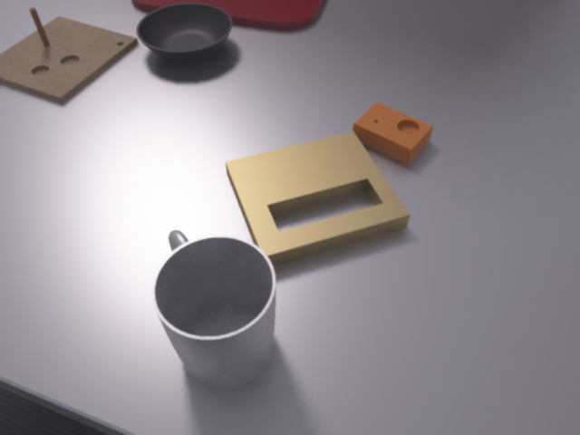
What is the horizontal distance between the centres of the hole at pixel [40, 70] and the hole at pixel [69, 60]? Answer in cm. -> 3
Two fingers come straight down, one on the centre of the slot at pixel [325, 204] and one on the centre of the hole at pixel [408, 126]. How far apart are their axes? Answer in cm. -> 13
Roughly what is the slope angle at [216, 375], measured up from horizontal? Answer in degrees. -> 86
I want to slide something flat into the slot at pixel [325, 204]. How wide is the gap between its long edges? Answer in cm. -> 3
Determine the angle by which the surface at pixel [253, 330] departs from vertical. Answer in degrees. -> 0
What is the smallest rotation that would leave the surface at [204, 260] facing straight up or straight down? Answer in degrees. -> 88
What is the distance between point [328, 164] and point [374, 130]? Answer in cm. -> 7
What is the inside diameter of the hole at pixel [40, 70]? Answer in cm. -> 2
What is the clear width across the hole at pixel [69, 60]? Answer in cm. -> 2
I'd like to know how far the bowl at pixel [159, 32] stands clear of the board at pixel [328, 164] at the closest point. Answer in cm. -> 18
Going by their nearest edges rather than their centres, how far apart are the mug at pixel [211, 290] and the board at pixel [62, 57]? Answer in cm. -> 28
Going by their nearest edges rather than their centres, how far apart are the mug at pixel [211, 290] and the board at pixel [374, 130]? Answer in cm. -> 21
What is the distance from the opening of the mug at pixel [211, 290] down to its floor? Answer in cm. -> 8
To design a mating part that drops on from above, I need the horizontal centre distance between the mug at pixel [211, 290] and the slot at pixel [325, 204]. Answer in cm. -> 14
